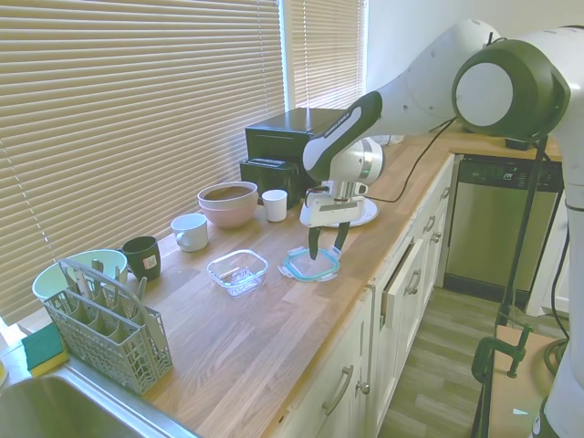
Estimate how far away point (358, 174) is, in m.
0.768
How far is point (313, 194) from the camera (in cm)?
86.2
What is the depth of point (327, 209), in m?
0.891
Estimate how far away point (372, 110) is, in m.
0.596
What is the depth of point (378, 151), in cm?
77.1
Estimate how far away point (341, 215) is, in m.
0.930
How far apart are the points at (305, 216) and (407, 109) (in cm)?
37.0
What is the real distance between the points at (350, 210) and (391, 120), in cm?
38.0
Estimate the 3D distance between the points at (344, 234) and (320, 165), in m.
0.300
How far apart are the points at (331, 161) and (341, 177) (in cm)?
5.6
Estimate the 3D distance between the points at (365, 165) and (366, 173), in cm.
1.9
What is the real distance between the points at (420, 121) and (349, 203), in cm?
38.2
